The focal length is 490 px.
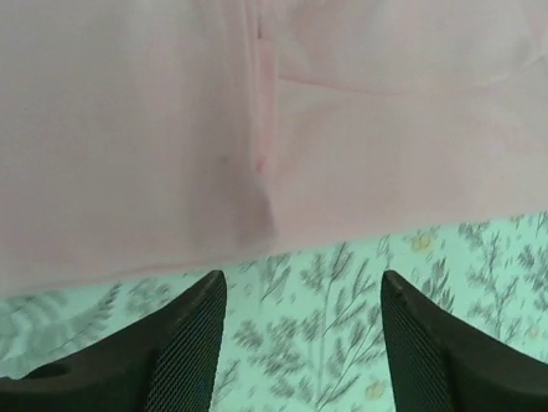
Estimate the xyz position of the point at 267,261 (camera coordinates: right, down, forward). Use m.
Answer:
(-0.003, 0.030, 0.264)

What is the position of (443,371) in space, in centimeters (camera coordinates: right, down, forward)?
(2.9, 2.9, 8.1)

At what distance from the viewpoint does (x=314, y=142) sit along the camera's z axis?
0.855 ft

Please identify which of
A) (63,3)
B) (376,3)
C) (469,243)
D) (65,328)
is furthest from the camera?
(469,243)

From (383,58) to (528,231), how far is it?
163mm

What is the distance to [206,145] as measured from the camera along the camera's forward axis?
0.797 ft

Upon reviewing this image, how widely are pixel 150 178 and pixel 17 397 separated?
195mm

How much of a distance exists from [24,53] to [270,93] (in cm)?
11.0

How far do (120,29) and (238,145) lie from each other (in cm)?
7.4

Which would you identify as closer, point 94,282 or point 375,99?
point 94,282

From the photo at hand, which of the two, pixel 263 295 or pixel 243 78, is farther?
pixel 263 295

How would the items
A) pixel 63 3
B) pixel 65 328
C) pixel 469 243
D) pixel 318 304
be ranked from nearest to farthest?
1. pixel 63 3
2. pixel 65 328
3. pixel 318 304
4. pixel 469 243

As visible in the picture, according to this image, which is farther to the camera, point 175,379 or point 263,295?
point 263,295

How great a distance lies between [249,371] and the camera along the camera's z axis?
10.75 inches

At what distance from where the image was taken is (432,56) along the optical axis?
274 mm

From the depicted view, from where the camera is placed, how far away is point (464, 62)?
0.927 ft

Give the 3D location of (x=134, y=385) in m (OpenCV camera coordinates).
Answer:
(-0.021, 0.027, 0.075)

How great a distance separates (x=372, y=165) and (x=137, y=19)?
141mm

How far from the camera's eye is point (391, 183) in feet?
0.922

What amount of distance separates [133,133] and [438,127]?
0.563 ft

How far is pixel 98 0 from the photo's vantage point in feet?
0.711

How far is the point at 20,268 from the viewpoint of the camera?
0.226 metres

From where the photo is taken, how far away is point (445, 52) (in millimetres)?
277
